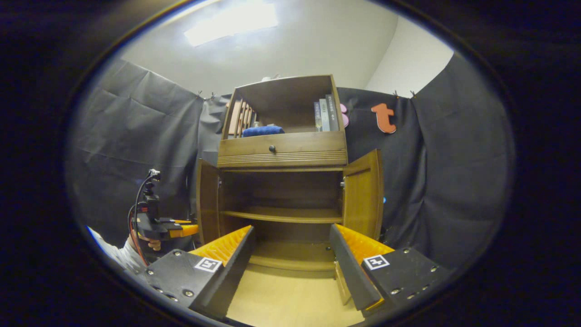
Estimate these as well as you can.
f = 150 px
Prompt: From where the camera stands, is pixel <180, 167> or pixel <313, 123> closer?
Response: pixel <180, 167>

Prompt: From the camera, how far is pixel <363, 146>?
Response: approximately 0.907 metres

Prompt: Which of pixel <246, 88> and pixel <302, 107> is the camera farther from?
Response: pixel <302, 107>

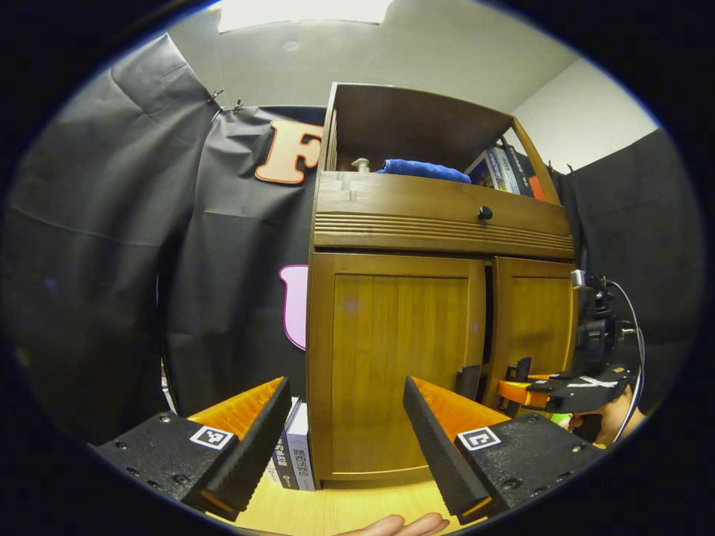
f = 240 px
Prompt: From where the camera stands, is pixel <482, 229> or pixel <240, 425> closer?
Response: pixel <240, 425>

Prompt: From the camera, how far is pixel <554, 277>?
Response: approximately 0.257 metres

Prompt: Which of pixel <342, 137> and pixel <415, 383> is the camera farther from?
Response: pixel <342, 137>

